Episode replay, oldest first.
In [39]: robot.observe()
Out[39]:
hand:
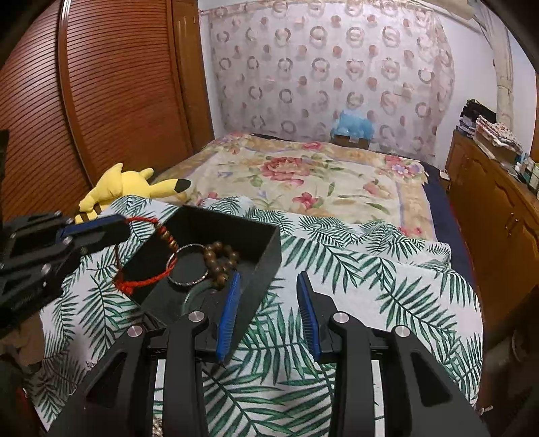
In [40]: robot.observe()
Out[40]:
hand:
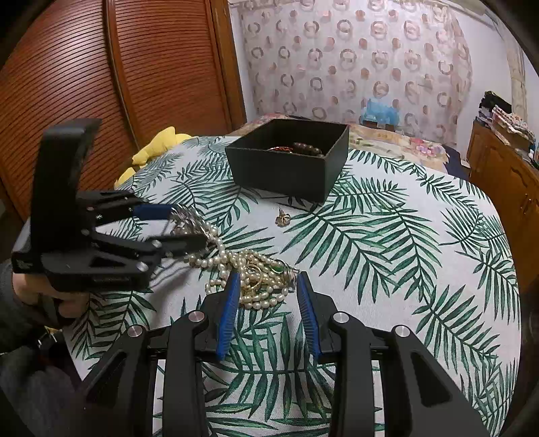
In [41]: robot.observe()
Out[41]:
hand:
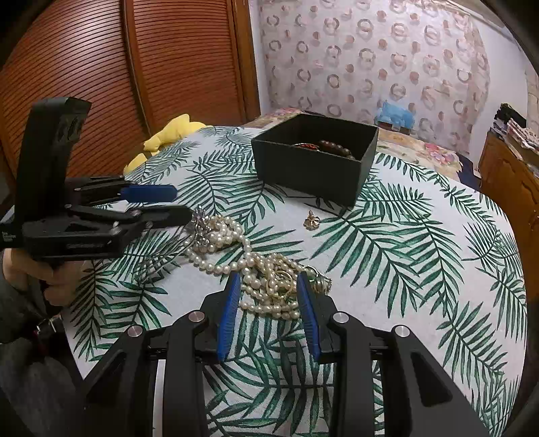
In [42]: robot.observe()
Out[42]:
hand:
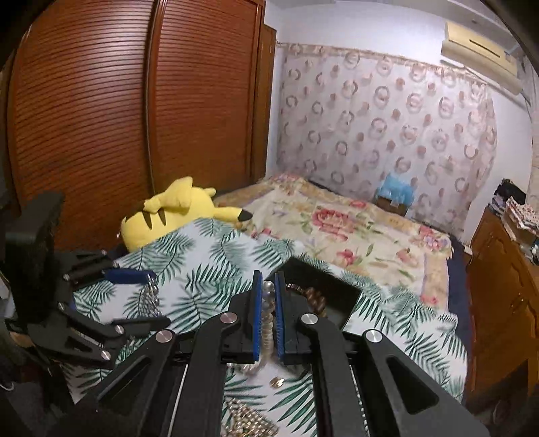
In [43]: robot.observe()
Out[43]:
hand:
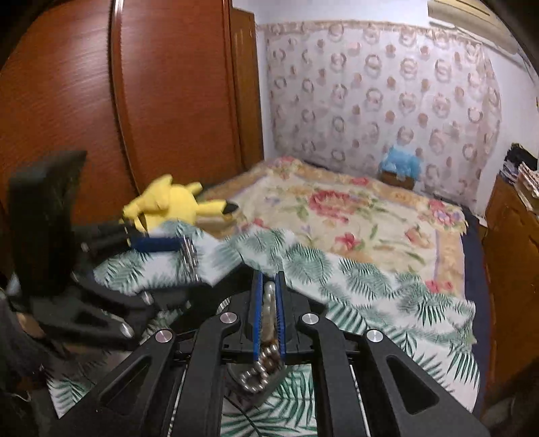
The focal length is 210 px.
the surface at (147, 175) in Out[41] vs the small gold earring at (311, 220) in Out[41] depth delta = 0.13 m.
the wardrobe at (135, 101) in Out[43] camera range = 0.66 m.
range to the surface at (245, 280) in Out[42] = 0.36 m.
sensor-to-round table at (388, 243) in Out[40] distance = 0.17 m.
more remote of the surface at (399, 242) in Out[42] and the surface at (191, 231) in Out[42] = The surface at (399, 242) in Out[42].
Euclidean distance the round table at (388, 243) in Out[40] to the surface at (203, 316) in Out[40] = 0.17 m.
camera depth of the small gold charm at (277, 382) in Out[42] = 0.21 m.
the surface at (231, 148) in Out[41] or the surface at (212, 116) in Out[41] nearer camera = The surface at (231, 148) in Out[41].
